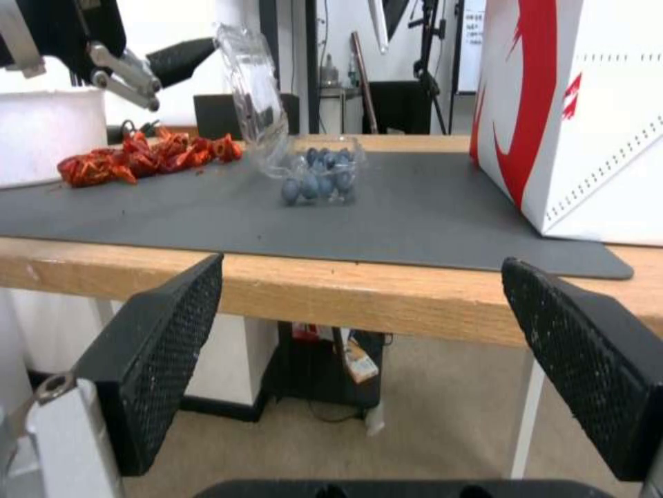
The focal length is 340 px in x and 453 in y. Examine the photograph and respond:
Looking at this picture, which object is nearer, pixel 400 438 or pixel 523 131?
pixel 523 131

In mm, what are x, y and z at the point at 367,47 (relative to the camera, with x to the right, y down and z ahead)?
(267, -1187, 2562)

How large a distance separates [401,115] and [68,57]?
2488 millimetres

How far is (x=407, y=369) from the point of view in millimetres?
1385

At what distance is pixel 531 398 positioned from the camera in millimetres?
856

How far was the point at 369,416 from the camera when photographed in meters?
1.162

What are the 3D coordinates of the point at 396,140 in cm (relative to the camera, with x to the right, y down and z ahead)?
(14.0, -18.6, 73.3)

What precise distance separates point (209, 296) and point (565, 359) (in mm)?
104

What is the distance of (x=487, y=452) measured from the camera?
1.078 metres

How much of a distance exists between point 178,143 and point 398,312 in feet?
1.537

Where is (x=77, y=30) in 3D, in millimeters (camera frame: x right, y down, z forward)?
(-162, -106, 209)

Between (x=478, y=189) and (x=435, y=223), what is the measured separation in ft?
0.417

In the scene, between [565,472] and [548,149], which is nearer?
[548,149]

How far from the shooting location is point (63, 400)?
0.200 ft

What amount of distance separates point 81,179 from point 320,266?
0.362 metres

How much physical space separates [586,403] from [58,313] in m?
1.638

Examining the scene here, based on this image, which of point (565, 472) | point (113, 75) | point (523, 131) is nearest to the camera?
point (113, 75)

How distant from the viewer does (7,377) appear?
1.250 meters

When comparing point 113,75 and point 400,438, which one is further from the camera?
point 400,438

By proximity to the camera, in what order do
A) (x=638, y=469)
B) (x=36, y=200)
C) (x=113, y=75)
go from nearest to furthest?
(x=638, y=469) → (x=113, y=75) → (x=36, y=200)

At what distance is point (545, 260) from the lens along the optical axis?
8.86 inches

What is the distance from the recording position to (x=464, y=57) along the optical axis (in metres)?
2.291

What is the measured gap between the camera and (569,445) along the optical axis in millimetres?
1079
